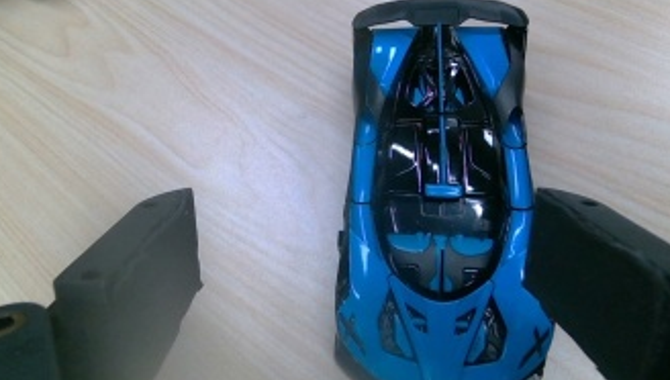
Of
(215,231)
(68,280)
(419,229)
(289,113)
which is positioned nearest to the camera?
(68,280)

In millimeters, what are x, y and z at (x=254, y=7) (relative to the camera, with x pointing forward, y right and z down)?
(235, -43, -98)

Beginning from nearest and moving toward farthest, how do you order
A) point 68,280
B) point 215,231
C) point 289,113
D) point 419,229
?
point 68,280
point 419,229
point 215,231
point 289,113

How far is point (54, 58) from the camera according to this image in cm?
23.3

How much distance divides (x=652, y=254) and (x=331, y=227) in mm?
118

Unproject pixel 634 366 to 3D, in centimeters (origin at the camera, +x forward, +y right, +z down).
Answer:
(6.9, 4.6, 2.7)

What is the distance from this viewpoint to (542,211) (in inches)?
3.51

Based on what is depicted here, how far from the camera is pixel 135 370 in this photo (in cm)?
7.1

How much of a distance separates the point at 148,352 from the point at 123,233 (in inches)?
0.81

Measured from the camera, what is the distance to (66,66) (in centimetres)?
23.0

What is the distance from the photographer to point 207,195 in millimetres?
187

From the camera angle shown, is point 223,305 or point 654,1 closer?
point 223,305

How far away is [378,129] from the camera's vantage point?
162 millimetres

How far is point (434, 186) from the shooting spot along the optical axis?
0.151 metres

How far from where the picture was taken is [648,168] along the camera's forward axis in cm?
17.5

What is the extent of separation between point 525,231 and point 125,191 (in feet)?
0.528

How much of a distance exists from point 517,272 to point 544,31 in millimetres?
129

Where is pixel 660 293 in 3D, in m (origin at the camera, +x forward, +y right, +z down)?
(0.064, 0.046, 0.015)

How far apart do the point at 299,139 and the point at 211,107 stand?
0.156 feet

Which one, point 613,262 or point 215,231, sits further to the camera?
point 215,231

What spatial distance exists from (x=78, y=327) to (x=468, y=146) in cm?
13.0

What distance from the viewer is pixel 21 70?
231 millimetres

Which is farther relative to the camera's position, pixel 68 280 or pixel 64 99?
pixel 64 99
